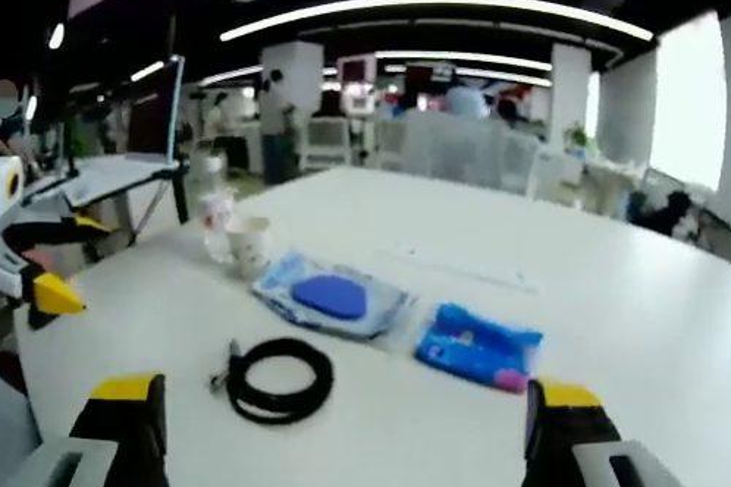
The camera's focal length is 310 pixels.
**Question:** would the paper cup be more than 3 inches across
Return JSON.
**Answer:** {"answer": false}

